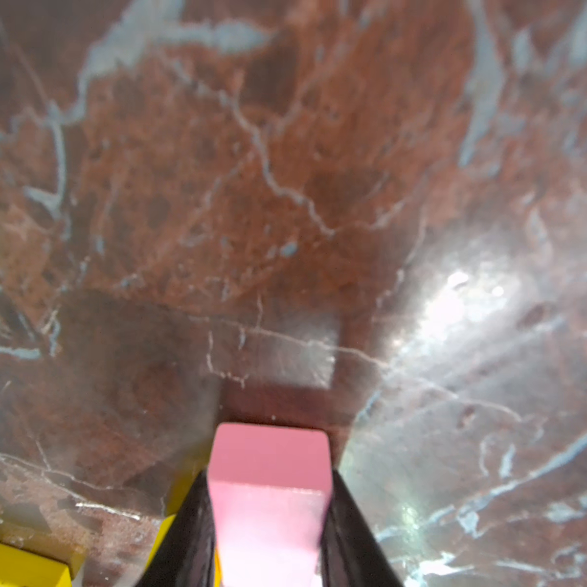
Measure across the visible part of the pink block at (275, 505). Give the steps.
Real size ≈ 2.8 cm
Edge pixels: (212, 505), (327, 505)
Apparent size = 327 - 212 = 115 px
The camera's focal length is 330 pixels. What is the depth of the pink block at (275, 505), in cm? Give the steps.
Distance = focal length * real size / apparent size = 330 * 2.8 / 115 = 8.0 cm
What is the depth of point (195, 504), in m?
0.077
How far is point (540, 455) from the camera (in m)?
0.079
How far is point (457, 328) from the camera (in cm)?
6.5
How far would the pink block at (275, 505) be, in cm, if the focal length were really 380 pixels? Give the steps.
Distance = focal length * real size / apparent size = 380 * 2.8 / 115 = 9.3 cm
